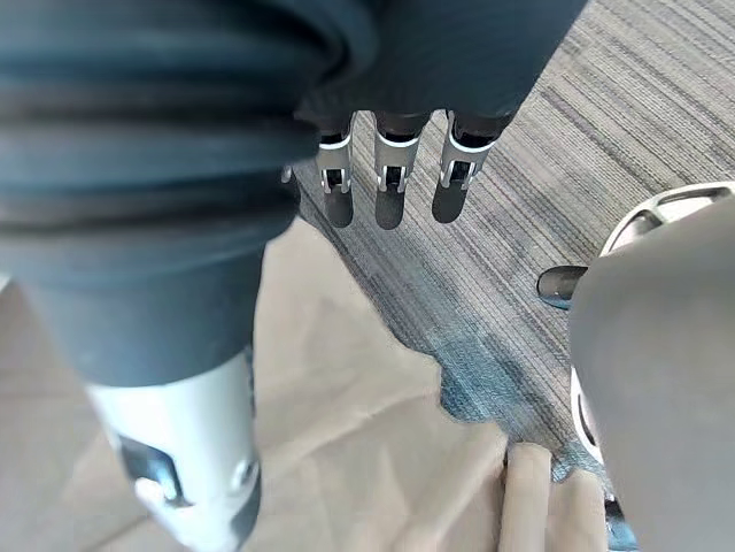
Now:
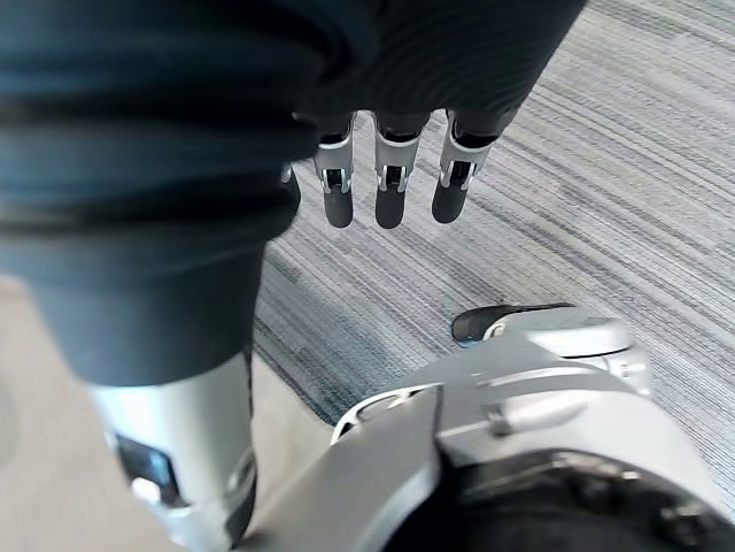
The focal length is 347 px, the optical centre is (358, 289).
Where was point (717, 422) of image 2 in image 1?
out of view
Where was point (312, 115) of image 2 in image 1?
on the gripper
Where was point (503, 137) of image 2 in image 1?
[658, 76]
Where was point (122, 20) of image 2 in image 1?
on the gripper
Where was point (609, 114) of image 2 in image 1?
out of view
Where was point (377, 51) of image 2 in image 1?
on the gripper
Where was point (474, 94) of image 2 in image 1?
on the gripper
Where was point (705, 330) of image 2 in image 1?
out of view
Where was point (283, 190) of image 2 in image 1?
on the gripper
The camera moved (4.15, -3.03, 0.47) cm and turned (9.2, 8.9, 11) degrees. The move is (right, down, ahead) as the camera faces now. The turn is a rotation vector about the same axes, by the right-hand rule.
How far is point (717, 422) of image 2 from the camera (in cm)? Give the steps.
Same point in image 1: out of view, so can't triangulate
Depth ≈ 46.7 cm
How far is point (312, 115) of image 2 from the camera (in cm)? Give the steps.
Same point in image 1: it moves with the camera, so can't triangulate
Depth ≈ 8.4 cm
